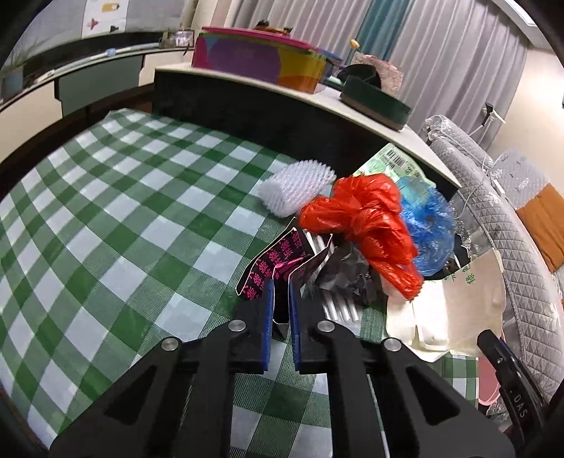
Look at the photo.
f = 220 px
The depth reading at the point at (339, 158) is 30.9 cm.
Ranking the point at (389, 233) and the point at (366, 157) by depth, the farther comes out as the point at (366, 157).
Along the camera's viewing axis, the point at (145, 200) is 19.2 cm out.
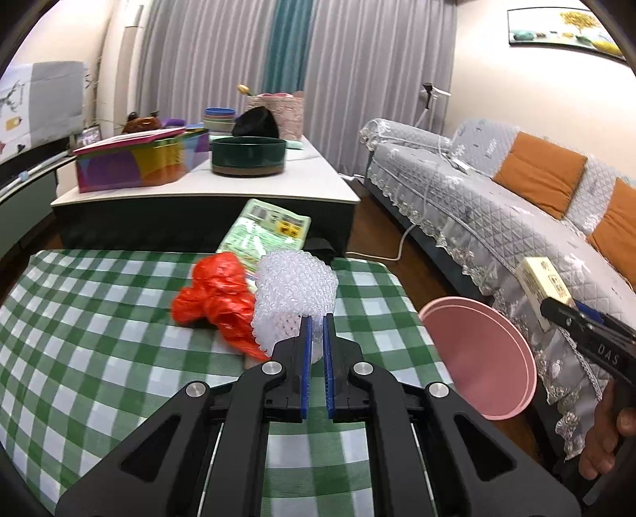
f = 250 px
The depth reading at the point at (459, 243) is 76.2 cm.
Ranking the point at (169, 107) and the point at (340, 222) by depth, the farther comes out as the point at (169, 107).
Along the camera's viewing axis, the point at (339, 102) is 179.6 cm out.
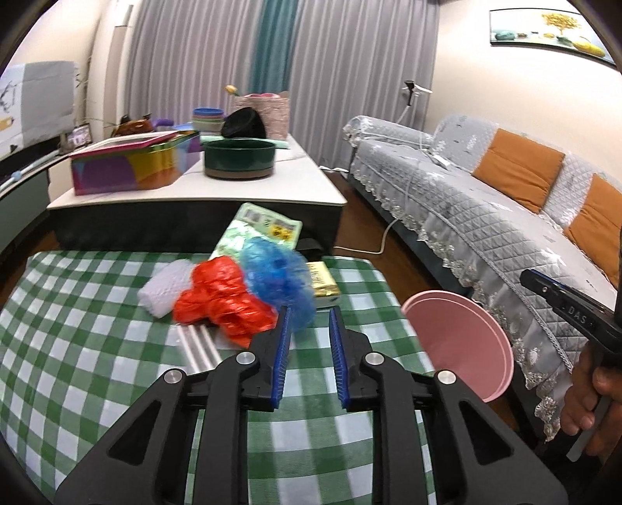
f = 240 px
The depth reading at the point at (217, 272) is 22.6 cm.
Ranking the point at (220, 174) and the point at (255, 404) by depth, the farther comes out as the point at (220, 174).
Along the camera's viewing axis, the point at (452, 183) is 76.8 cm out.
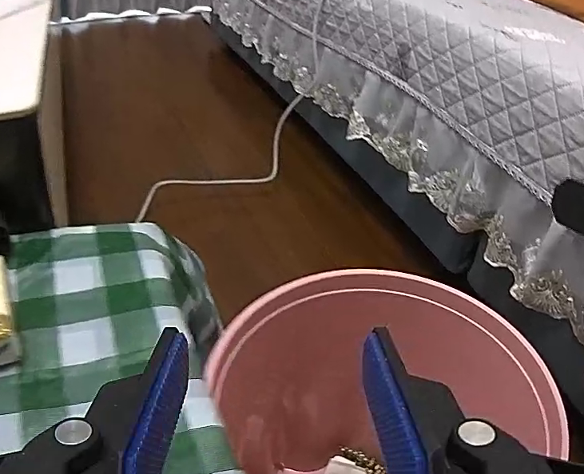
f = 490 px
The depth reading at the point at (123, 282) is 30.4 cm.
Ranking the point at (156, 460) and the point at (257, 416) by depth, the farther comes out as the point at (257, 416).
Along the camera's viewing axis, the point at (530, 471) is 6.8 cm out.
